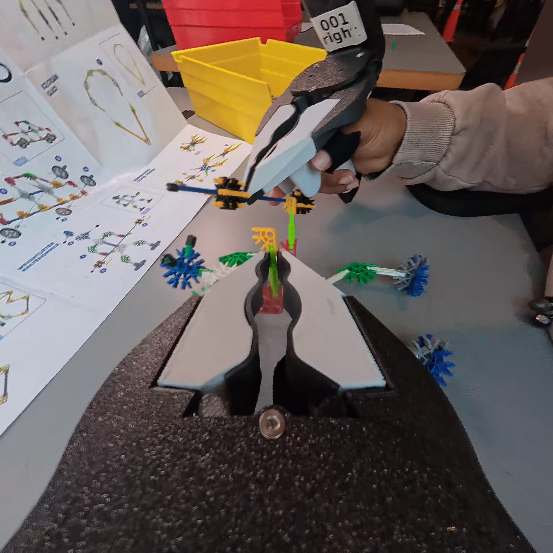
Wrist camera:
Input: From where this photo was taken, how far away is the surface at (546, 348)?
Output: 7.6 in
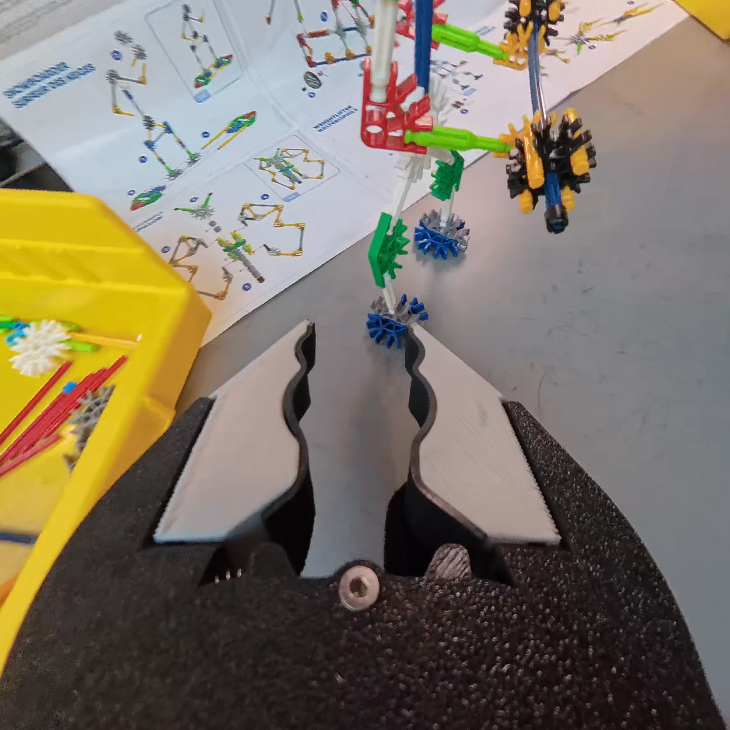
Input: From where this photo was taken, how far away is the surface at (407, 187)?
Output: 6.2 in
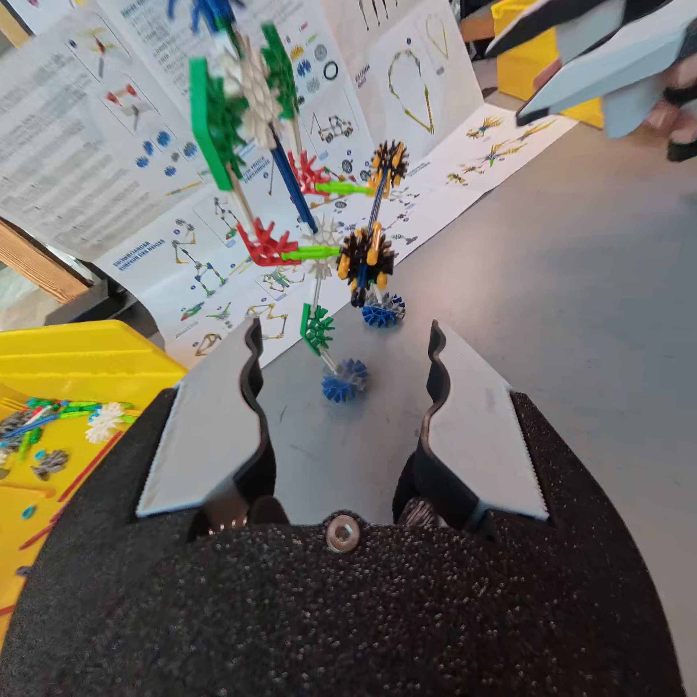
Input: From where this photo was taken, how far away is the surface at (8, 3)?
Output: 9.3 in
